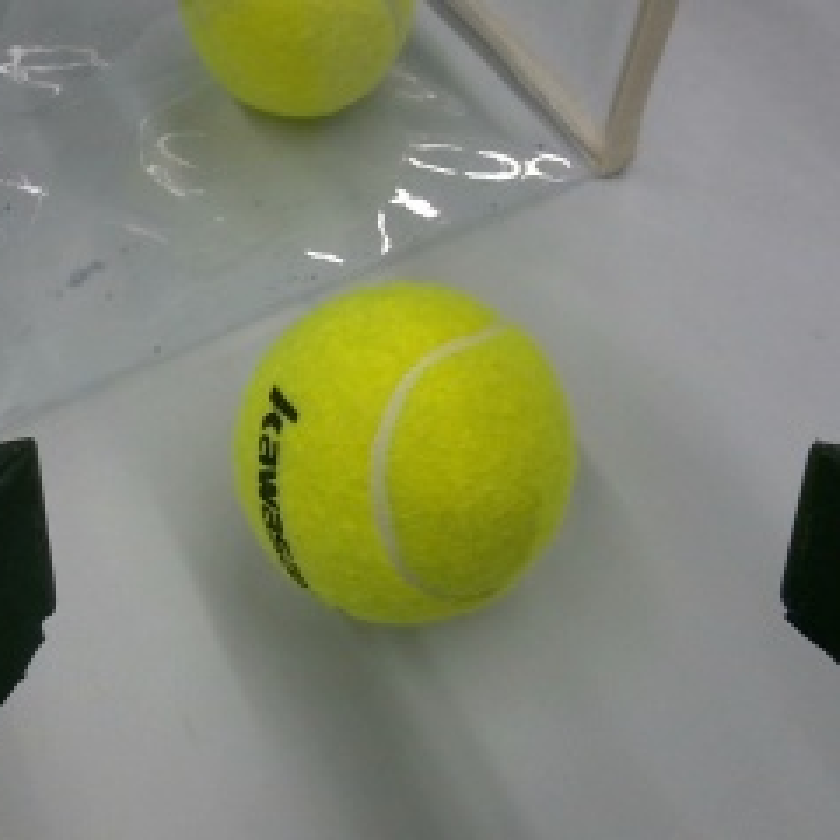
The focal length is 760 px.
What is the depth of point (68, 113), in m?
0.243
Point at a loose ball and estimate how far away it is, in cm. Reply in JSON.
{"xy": [407, 453], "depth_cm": 12.1}
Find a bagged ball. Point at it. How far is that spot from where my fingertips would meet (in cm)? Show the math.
Where the fingertips would meet: at (412, 463), depth: about 11.2 cm
Bagged ball: at (302, 54), depth: about 20.4 cm
Forward = object depth - fingertip depth = 20.4 - 11.2 = 9.2 cm
Right of the fingertips: about -2.2 cm
Down from the fingertips: about -10.4 cm
Straight-line distance = sqrt(forward^2 + right^2 + down^2) = sqrt(9.2^2 + (-2.2)^2 + (-10.4)^2) = 14.1 cm
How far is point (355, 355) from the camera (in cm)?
12.8
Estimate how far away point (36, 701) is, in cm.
16.3
